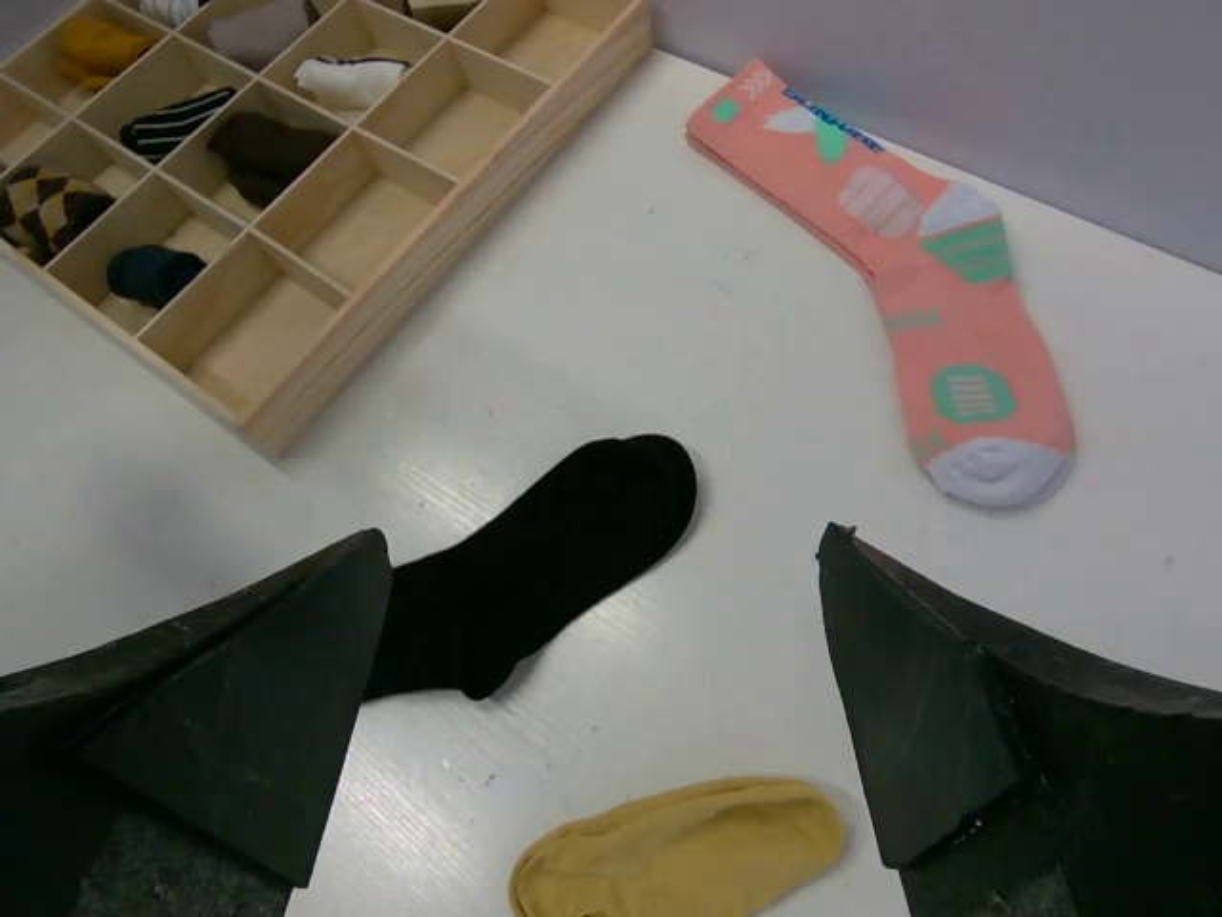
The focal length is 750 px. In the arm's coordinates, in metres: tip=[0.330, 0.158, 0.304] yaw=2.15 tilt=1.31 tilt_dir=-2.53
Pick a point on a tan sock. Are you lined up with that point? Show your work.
Tan sock: pixel (718, 849)
Spot straight below the gripper: (679, 712)
Error right in the image ≈ 0.019 m
Error up in the image ≈ -0.066 m
Image right, in the arm's axes = (cos(yaw), sin(yaw)) = (cos(2.15), sin(2.15)) = (-0.547, 0.837)
Image up, in the arm's axes = (-sin(yaw), cos(yaw)) = (-0.837, -0.547)
Move = error right · image right + error up · image up = 0.019 · (-0.547, 0.837) + (-0.066) · (-0.837, -0.547) = (0.045, 0.052) m
New position = tip + move = (0.330, 0.158) + (0.045, 0.052) = (0.375, 0.210) m
Distance to move = √(0.045² + 0.052²) = 0.069 m
Lined up (within 0.02 m)? 0.069 ≥ 0.02, so no
